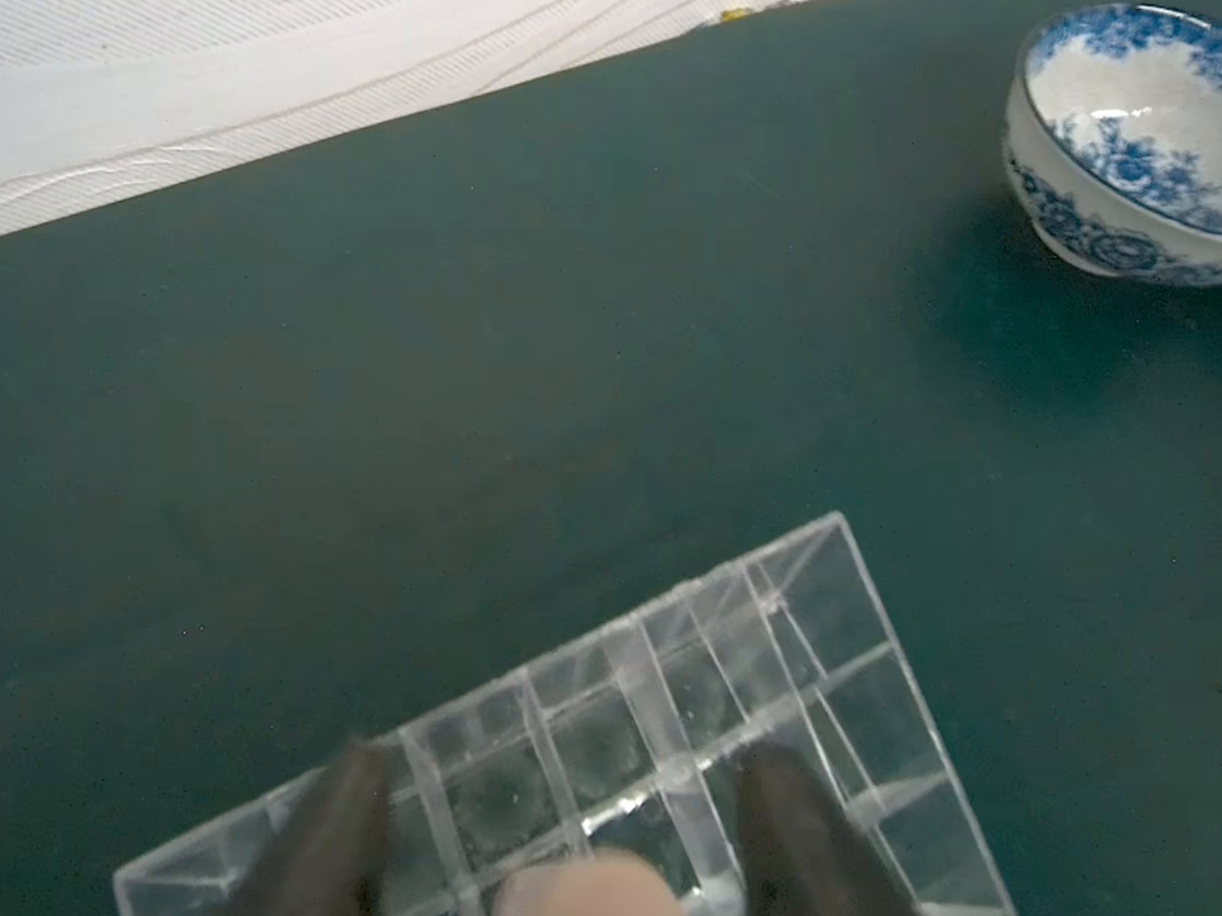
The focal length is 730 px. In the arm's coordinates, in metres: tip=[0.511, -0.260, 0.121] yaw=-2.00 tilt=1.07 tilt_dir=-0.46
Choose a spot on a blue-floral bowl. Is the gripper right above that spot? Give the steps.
Blue-floral bowl: at (1189, 159)
Going straight down, the gripper lands at: (545, 841)
Offset right in the image ~ 0.235 m
Offset up in the image ~ 0.199 m
Image right, in the arm's axes = (cos(yaw), sin(yaw)) = (cos(-2.00), sin(-2.00)) = (-0.416, -0.909)
Image up, in the arm's axes = (-sin(yaw), cos(yaw)) = (0.909, -0.416)
Move = offset right * image right + offset up * image up = 0.235 * (-0.416, -0.909) + 0.199 * (0.909, -0.416) = (0.083, -0.296) m
Goal = tip + move = (0.511, -0.260) + (0.083, -0.296) = (0.594, -0.556) m
Length of the move = sqrt(0.083**2 + (-0.296)**2) = 0.307 m
Lined up (within 0.02 m)? 0.307 >= 0.02, so no
